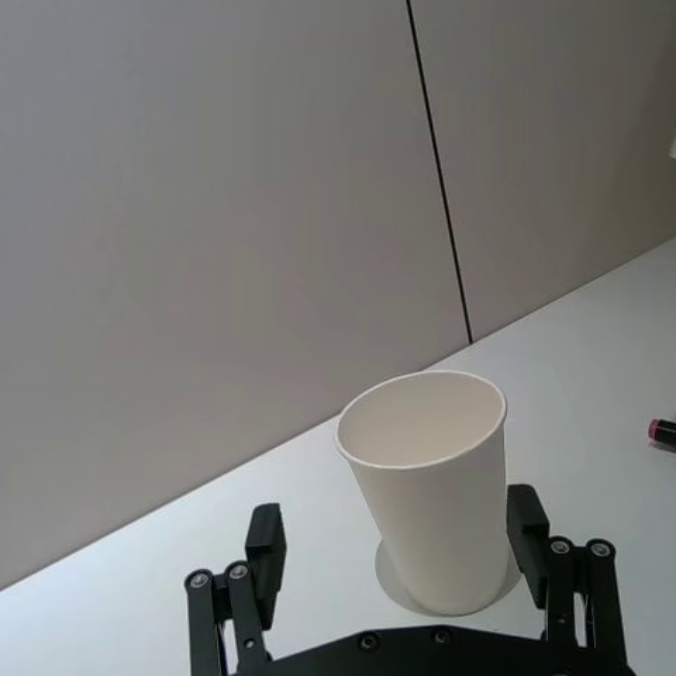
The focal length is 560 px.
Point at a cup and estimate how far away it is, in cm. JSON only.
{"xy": [427, 507], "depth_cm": 25.1}
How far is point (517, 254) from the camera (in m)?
0.594
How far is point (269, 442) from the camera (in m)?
0.490
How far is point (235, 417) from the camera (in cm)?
46.7
